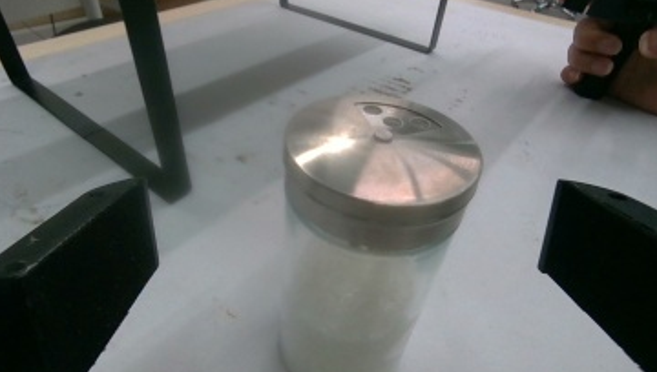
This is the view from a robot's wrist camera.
### Which one's nearer, point (444, 168) or point (484, 144)?
point (444, 168)

### For this image, determine the depth of the shaker at pixel (371, 247).
9.0cm

### closer to camera: point (427, 316) or point (141, 143)?
point (427, 316)

